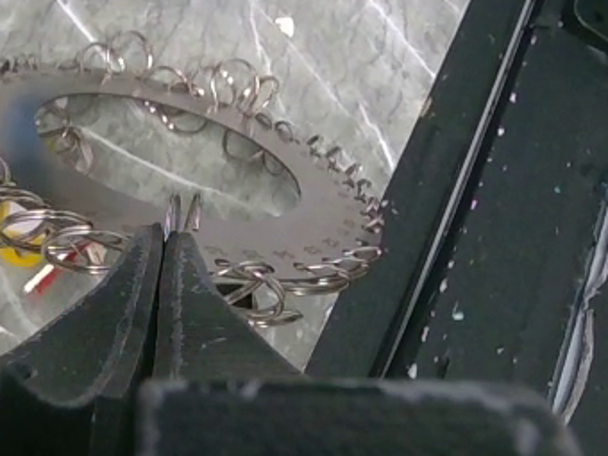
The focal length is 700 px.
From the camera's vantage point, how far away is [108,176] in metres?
0.26

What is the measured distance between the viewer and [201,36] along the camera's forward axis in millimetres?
290

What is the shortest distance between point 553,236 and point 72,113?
0.22m

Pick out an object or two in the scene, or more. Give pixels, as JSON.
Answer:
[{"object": "keyring", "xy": [342, 236]}]

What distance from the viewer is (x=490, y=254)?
31.8 cm

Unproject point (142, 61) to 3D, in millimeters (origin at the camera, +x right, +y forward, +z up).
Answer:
(-66, 276, 68)

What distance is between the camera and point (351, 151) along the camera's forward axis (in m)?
0.30

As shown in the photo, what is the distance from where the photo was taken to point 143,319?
9.6cm

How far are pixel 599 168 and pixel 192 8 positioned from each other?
0.21m

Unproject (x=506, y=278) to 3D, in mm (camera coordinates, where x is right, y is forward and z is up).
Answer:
(85, 318, -21)

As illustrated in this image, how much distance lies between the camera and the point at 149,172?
267mm

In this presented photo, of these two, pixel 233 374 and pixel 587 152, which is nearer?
pixel 233 374

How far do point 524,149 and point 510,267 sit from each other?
5.8 cm

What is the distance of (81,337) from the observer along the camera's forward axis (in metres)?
0.09

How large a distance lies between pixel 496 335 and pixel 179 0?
193mm

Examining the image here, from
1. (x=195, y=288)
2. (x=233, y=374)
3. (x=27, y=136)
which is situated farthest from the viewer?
(x=27, y=136)

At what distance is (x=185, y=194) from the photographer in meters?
0.27

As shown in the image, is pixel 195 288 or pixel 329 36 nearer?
pixel 195 288
